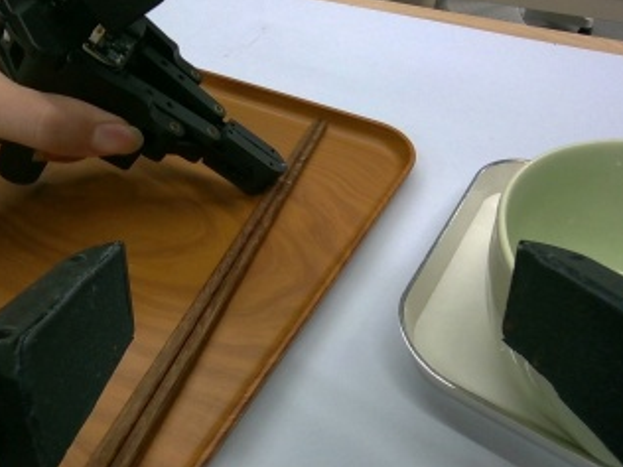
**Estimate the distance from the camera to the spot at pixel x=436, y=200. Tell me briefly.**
The spot at pixel x=436, y=200 sits about 9.6 inches away.

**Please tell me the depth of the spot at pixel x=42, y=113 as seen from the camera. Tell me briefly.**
Close to 6.4 inches.

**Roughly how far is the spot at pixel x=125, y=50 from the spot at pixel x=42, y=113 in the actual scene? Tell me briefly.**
Straight line: 1.8 inches.

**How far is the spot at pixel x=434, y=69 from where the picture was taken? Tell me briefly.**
Approximately 13.9 inches.

